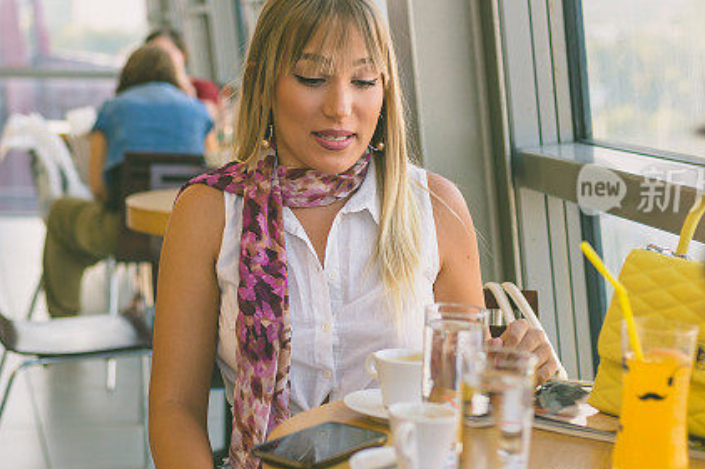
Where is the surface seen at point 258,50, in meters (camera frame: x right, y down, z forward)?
(-0.15, -0.30, 1.86)

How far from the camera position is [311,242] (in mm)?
1792

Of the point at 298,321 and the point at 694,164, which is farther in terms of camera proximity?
the point at 694,164

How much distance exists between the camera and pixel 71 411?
4043 millimetres

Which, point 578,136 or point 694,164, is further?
point 578,136

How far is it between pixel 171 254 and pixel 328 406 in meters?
0.38

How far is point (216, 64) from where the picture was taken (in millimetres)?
7425

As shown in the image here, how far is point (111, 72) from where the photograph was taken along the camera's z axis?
29.4ft

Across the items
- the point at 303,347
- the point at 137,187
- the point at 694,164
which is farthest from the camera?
the point at 137,187

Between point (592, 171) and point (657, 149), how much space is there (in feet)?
0.46

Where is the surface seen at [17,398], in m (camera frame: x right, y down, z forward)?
(-1.23, 0.60, 4.21)

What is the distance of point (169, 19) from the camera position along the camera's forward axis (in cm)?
860

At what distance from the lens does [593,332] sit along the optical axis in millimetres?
2766

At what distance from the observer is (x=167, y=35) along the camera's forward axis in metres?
5.99

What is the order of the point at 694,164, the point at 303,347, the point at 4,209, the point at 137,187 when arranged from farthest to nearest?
the point at 4,209 → the point at 137,187 → the point at 694,164 → the point at 303,347

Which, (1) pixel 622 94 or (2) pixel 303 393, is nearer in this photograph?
(2) pixel 303 393

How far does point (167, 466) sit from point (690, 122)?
48.1 inches

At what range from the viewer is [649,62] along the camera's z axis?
239cm

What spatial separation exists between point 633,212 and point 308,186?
2.54ft

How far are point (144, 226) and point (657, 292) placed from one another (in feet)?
7.45

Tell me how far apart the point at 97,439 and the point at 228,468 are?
2.15 m

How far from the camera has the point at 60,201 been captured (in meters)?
4.74

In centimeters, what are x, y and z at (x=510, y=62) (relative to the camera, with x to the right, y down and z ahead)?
(38, -41, 279)
